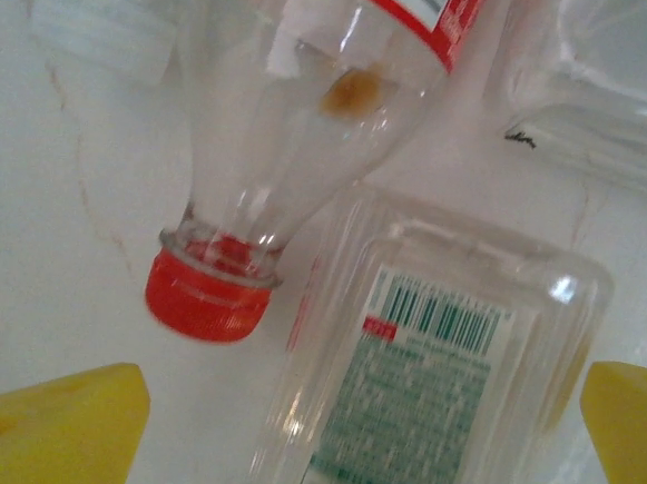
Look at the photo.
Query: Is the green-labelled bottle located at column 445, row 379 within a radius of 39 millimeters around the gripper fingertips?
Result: Yes
